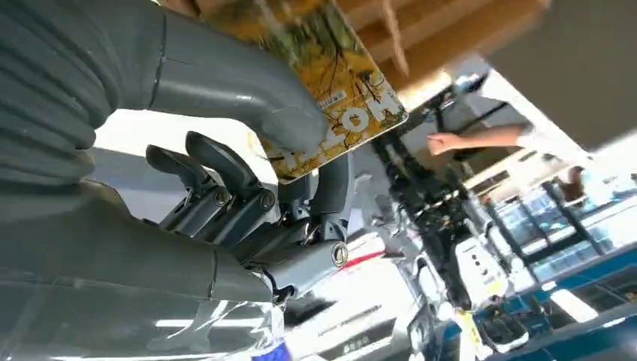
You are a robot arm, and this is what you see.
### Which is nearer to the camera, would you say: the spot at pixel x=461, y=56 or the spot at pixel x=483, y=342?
the spot at pixel x=461, y=56

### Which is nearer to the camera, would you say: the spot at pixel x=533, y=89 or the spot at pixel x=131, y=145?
the spot at pixel x=533, y=89

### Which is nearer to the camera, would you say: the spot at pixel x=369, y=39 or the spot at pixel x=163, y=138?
the spot at pixel x=369, y=39

